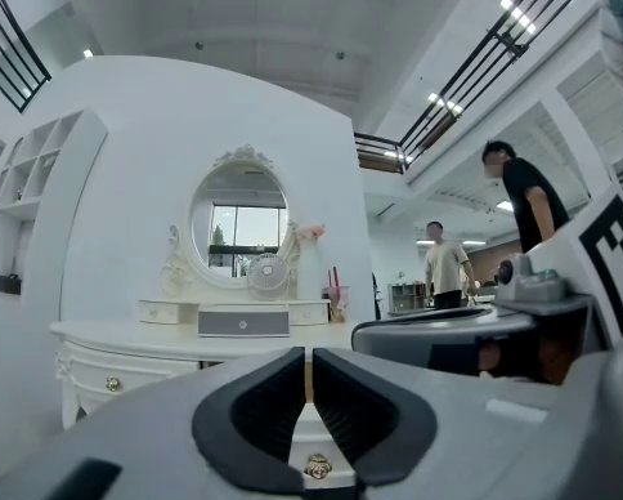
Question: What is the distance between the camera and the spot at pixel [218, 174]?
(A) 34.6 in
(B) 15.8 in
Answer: (A)

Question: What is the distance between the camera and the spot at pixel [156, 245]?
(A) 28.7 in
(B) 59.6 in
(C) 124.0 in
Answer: (A)

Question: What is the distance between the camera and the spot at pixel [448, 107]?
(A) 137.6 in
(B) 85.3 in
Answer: (B)

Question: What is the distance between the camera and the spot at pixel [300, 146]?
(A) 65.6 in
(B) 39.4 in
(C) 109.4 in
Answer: (B)

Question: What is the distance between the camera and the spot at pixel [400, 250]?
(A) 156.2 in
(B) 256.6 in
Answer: (A)

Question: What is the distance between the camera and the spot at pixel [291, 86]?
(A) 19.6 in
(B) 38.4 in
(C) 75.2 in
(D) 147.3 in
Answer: (D)

